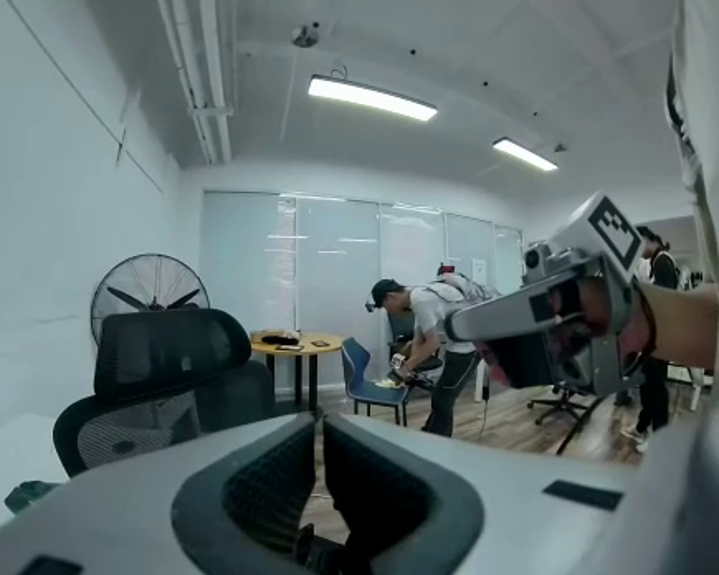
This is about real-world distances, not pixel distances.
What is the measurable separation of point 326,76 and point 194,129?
75.55 inches

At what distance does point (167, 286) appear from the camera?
1333 millimetres

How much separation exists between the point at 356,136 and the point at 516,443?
3908mm

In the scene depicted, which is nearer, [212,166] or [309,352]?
[309,352]

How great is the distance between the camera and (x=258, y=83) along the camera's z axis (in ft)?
7.513

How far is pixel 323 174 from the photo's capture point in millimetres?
3025

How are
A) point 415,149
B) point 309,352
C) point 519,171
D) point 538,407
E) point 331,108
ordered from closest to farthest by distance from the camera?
point 309,352 → point 538,407 → point 331,108 → point 415,149 → point 519,171

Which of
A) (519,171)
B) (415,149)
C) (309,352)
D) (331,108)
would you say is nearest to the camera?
(309,352)

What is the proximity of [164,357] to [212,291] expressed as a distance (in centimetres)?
244.3

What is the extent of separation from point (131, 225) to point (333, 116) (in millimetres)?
2832

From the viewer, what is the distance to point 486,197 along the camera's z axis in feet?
13.579

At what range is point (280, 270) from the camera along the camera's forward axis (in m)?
2.826

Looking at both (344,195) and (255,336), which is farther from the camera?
(344,195)

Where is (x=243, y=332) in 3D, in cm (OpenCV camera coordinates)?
(-28.0, 11.3, 56.0)

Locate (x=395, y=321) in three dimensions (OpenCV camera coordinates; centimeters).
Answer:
(46.0, 42.4, 313.6)

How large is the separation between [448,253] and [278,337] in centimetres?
280.4

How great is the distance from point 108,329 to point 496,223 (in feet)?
16.380

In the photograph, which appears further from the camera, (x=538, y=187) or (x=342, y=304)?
(x=538, y=187)

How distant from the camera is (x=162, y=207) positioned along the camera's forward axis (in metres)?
1.880

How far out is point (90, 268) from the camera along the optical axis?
2.877 feet

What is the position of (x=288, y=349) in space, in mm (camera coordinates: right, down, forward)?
(-578, 517, 1963)

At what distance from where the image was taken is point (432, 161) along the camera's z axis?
3690 millimetres

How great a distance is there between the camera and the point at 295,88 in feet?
7.844
